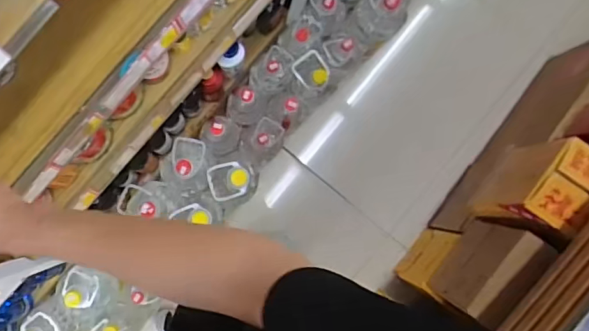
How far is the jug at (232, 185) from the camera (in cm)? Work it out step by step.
Edges: (207, 182), (257, 182)
True size ~ 14.5 cm
Size in pixels = 257 - 207 = 50 px
Focal length ~ 480 px
Distance = focal length * true size / size in pixels = 480 * 14.5 / 50 = 139.2 cm
